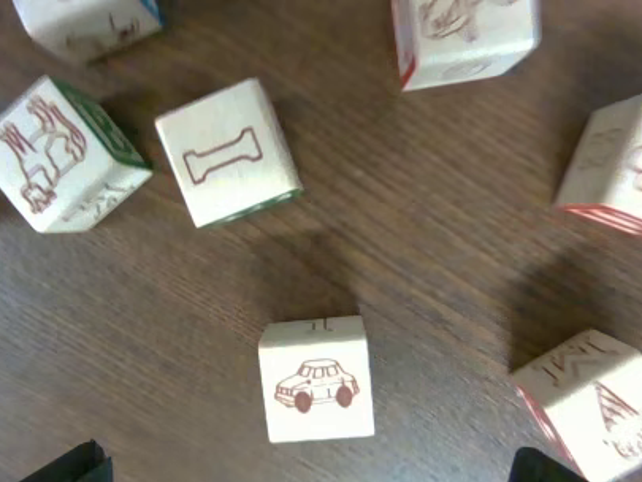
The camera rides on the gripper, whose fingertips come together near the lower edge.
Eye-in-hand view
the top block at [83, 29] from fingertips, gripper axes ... Left 6.5 centimeters, up 7.7 centimeters and forward 9.2 centimeters
